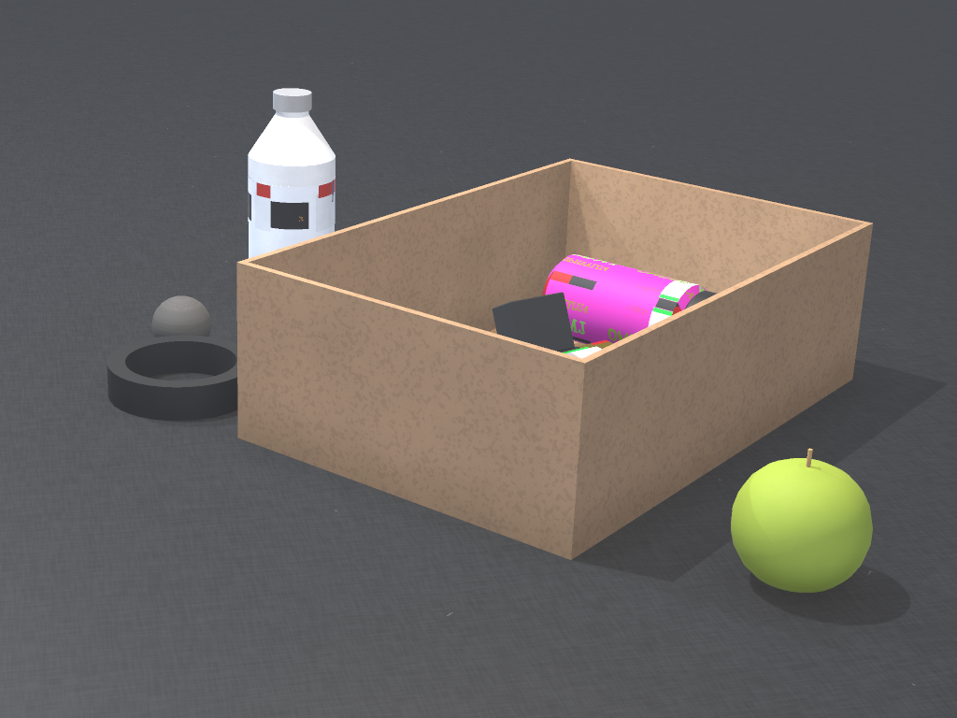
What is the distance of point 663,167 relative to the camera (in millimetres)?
1827

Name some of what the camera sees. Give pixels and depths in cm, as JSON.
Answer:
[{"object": "ball", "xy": [181, 318], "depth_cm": 121.4}, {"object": "bottle", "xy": [290, 178], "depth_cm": 131.0}]

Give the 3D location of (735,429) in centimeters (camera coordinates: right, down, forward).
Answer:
(16.8, 4.6, 110.2)

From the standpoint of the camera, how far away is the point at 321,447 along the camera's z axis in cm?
105.7

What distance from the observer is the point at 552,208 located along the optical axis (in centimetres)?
133.7

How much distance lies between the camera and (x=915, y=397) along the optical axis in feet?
4.008

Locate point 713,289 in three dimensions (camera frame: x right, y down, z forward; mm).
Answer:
(180, -53, 1296)

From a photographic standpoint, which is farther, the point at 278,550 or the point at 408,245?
the point at 408,245

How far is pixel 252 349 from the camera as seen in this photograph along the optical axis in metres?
1.071

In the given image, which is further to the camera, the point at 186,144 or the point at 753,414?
the point at 186,144

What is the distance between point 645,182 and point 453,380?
38.9cm

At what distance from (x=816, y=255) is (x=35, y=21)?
1.671 metres

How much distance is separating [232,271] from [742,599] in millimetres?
645

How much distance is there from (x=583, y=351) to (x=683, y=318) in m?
0.197

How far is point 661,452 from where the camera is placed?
102.1 cm

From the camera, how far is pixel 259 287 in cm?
105.3

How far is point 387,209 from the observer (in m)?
1.624

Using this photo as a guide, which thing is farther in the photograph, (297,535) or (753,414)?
(753,414)
